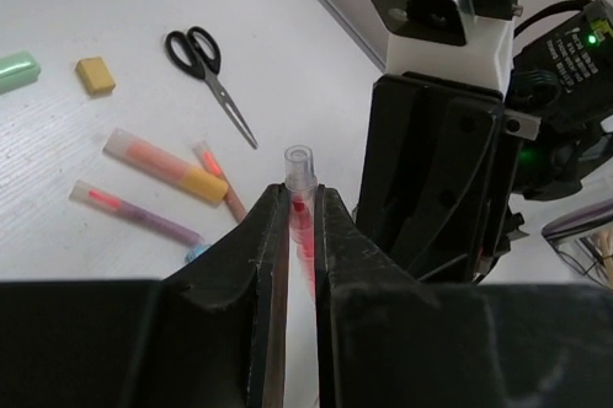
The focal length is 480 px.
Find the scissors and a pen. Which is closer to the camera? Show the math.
Scissors: pixel (200, 65), depth ≈ 53.6 cm
Pen: pixel (84, 192), depth ≈ 40.0 cm
Comparison: 40.0 < 53.6
Answer: pen
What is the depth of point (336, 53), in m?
0.726
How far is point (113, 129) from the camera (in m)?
0.429
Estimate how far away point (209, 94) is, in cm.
53.4
